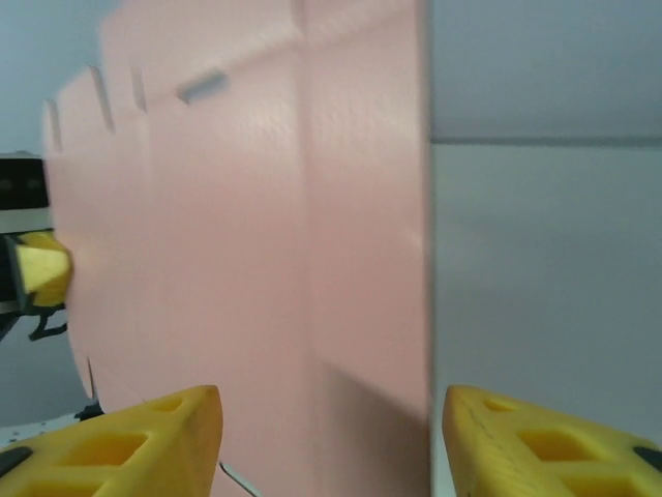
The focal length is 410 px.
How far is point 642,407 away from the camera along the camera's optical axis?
0.311 metres

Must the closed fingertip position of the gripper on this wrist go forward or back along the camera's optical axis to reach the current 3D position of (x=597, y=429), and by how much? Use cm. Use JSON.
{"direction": "back", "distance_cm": 2.3}

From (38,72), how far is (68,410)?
606 mm

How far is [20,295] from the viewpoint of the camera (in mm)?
293

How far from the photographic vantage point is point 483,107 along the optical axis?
73.0cm

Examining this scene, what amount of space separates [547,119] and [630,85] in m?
0.142

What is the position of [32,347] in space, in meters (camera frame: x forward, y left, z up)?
(0.715, 0.537, -0.177)

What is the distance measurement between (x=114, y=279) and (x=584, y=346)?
39.2cm

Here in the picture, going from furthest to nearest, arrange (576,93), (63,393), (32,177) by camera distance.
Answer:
(63,393) > (576,93) > (32,177)

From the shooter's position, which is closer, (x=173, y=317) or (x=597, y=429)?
(x=597, y=429)

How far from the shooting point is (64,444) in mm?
65

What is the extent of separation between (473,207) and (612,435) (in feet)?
1.923

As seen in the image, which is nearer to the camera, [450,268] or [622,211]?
[622,211]

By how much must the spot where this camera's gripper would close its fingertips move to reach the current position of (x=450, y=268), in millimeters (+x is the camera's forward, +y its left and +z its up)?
(458, -159, 8)

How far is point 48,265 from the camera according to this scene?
28.3cm

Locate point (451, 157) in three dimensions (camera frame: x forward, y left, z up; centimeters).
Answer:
(77.7, -22.8, 17.4)

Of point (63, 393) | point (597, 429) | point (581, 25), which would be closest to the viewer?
point (597, 429)

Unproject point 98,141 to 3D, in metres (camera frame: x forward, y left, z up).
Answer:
(0.218, 0.128, 0.058)

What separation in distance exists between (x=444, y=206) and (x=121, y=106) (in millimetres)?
557

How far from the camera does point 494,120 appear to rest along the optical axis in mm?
735

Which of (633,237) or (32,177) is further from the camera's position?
(633,237)

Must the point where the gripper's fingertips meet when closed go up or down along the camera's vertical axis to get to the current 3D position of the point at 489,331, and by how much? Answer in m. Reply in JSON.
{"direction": "down", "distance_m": 0.056}

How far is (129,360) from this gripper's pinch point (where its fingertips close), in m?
0.187

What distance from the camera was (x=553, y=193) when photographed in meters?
0.540

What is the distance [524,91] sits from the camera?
631 mm

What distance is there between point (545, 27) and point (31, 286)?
0.635m

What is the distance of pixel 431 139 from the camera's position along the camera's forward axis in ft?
2.981
